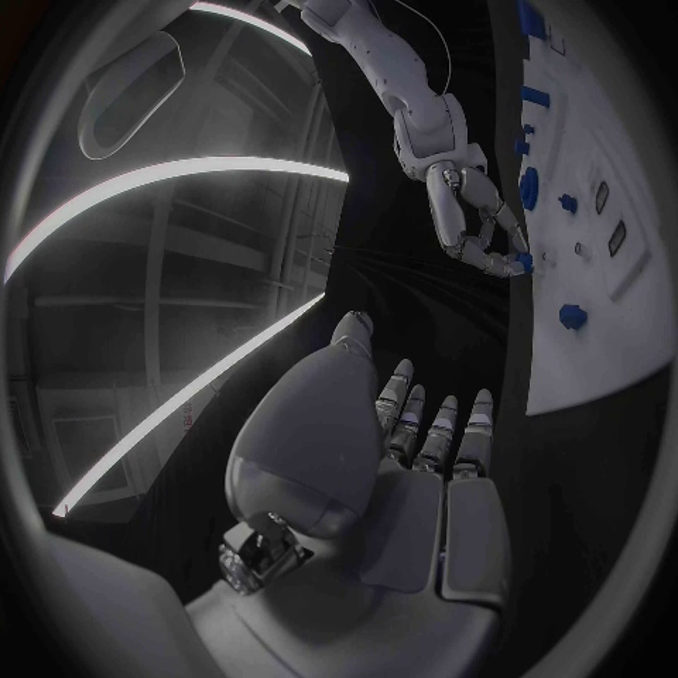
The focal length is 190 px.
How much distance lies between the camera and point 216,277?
75.97 inches

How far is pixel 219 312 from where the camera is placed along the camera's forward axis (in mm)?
2074
